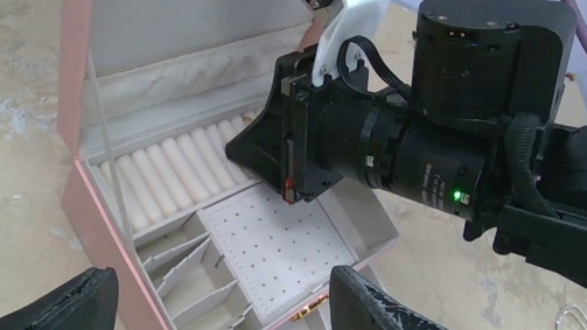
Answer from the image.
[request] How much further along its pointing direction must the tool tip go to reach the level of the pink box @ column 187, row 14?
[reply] 22.4 centimetres.
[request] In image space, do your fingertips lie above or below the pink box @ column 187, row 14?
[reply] Below.
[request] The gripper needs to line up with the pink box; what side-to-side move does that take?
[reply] 3.1 centimetres to the left.
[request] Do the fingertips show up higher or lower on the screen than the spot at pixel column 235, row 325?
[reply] Higher.
